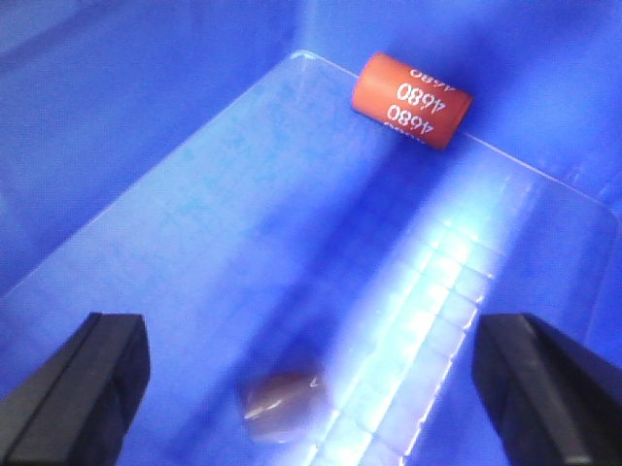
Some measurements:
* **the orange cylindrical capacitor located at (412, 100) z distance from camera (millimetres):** 325
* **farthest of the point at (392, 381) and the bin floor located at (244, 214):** bin floor located at (244, 214)
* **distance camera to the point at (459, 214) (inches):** 14
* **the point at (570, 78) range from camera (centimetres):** 32
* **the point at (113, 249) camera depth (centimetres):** 29
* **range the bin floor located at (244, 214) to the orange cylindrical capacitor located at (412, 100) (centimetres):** 14
